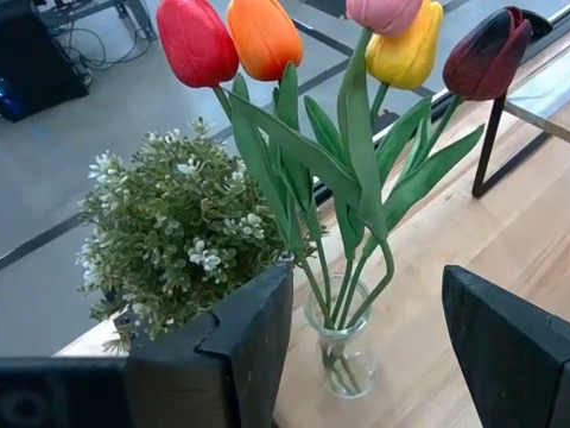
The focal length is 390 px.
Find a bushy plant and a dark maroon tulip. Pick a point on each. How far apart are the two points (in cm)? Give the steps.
Bushy plant: pixel (184, 239), depth: about 27.0 cm
Dark maroon tulip: pixel (482, 63), depth: about 18.2 cm
Difference across the image: about 19.8 cm
Depth difference = 27.0 - 18.2 = 8.8 cm
Straight-line distance = sqrt(difference across the image^2 + depth difference^2) = sqrt(19.8^2 + 8.8^2) = 21.7 cm
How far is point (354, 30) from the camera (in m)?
2.43
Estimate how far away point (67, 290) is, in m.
1.47
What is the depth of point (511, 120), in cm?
56.0
